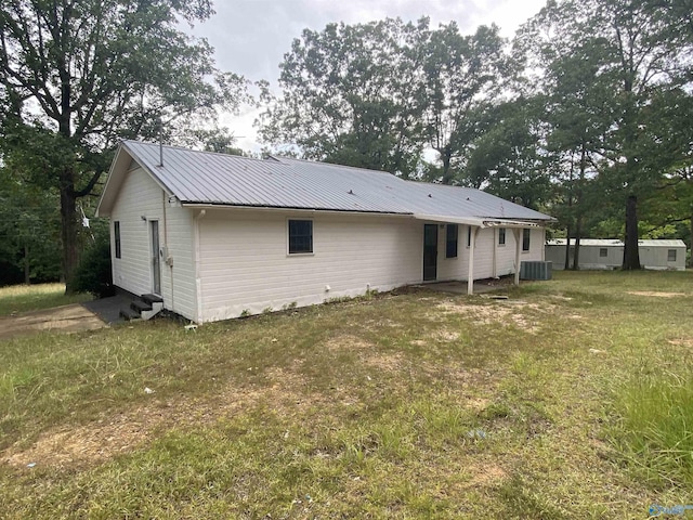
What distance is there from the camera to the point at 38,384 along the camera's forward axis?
4.43m

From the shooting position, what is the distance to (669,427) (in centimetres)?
293

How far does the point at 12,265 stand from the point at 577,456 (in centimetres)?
3682

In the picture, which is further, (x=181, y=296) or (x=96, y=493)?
(x=181, y=296)

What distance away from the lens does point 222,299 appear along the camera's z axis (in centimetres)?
770

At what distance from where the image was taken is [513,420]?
345 centimetres

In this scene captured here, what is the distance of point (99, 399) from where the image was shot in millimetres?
4055

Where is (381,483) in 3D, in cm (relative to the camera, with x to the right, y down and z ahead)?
(25, 158, 258)

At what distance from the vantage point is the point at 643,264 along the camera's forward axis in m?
24.4

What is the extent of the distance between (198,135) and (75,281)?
26.8ft

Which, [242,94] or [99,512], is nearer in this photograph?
[99,512]

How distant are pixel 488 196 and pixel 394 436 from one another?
18.5m

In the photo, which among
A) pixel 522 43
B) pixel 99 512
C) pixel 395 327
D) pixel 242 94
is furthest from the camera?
pixel 522 43

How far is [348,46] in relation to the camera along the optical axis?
93.9 ft

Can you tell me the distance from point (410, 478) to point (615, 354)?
426 centimetres

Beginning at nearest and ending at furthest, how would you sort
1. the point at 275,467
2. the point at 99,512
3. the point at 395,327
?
1. the point at 99,512
2. the point at 275,467
3. the point at 395,327

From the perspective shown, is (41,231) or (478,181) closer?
(41,231)

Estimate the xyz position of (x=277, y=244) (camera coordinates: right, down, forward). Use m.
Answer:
(-1.60, -0.37, 8.53)

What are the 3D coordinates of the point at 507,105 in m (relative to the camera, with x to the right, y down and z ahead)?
(11.32, -10.86, 25.80)

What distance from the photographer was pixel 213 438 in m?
3.19

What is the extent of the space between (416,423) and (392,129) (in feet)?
92.3

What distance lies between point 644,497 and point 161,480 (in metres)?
3.29

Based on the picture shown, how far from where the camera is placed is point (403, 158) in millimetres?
28703
